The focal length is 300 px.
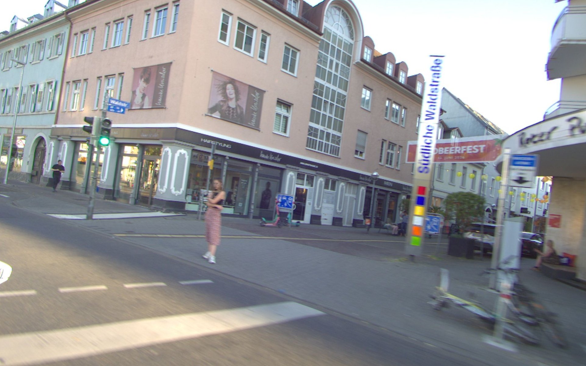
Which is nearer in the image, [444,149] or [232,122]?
[232,122]

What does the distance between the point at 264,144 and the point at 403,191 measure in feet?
45.6

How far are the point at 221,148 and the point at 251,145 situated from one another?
1.71 metres

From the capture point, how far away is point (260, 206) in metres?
17.0

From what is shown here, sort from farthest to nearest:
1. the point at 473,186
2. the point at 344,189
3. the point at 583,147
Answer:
the point at 473,186 → the point at 344,189 → the point at 583,147

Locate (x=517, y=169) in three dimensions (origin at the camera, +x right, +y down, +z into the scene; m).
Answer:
(5.14, -0.29, 6.90)

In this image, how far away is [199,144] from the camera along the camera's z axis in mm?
14280

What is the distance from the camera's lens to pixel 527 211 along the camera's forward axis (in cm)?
4269

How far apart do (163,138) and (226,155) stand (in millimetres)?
2995

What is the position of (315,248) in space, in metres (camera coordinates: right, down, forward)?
(0.73, 1.99, 9.43)

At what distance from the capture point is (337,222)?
20.3 m

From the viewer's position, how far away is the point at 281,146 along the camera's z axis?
17.3 meters

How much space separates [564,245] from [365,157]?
12.5 meters

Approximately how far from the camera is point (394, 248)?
1217 centimetres

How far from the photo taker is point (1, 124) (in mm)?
25362

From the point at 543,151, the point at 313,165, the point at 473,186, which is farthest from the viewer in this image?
the point at 473,186

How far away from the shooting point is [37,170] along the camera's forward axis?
21603 mm

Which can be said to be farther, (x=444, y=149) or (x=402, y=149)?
(x=402, y=149)

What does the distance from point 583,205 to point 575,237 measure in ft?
3.74

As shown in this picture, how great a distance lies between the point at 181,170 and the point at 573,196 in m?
15.8

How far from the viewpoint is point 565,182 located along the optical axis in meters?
11.5

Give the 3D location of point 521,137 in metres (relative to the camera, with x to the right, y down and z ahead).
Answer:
(7.11, -1.36, 9.39)

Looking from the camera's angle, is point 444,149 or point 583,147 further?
point 444,149
